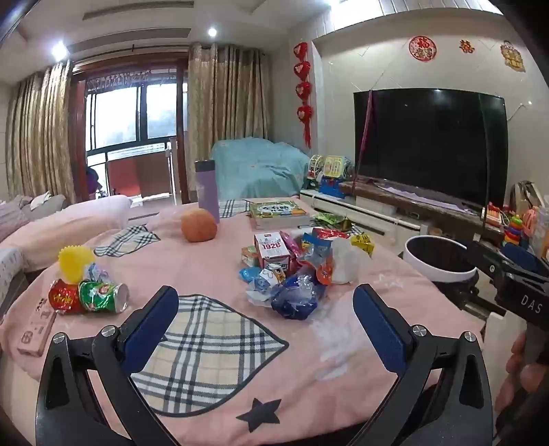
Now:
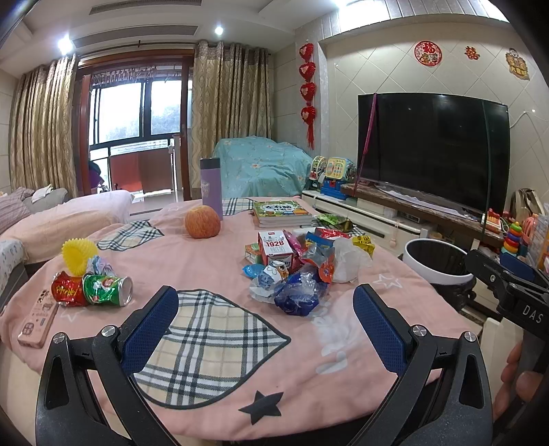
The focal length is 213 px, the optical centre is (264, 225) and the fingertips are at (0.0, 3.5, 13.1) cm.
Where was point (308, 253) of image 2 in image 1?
[306, 254]
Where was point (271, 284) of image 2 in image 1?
[267, 288]
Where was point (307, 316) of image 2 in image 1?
[305, 320]
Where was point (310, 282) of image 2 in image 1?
[307, 285]
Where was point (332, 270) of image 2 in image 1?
[331, 272]
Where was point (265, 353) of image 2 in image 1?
[263, 359]
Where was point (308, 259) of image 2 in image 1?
[305, 261]
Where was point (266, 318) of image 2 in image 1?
[263, 322]
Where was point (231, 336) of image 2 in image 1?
[228, 342]
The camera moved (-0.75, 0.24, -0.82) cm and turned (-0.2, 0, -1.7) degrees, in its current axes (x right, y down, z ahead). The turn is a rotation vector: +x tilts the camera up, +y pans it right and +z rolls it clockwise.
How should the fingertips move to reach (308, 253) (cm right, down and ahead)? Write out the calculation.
In image 1: (306, 254)
Lens distortion: small
With the camera's turn undone = (306, 254) rotated by (0.2, 0, 1.7) degrees = (305, 254)
Parallax in x = 305 - 308 = -3 px, too small to triangulate
Depth by eye ~ 31.3 cm
Right of the camera ~ 6.7 cm
Down from the camera ~ 4.1 cm
Offset = (right, down, depth) - fingertips = (6.7, 4.1, 31.3) - (0.0, 3.5, 13.1) = (6.7, 0.6, 18.2) cm
If I closed now, would that point be between the fingertips? no
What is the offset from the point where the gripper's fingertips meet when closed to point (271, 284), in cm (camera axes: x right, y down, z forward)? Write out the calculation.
In image 1: (267, 288)
Lens distortion: small
With the camera's turn undone = (267, 288) rotated by (0.2, 0, 1.7) degrees = (265, 287)
Parallax in x = 265 - 271 = -6 px, too small to triangulate
Depth by eye ~ 28.5 cm
Right of the camera ~ 1.0 cm
Down from the camera ~ 8.1 cm
Offset = (right, down, depth) - fingertips = (1.0, 8.1, 28.5) - (0.0, 3.5, 13.1) = (1.0, 4.6, 15.4) cm
If I closed now, would that point be between the fingertips? no
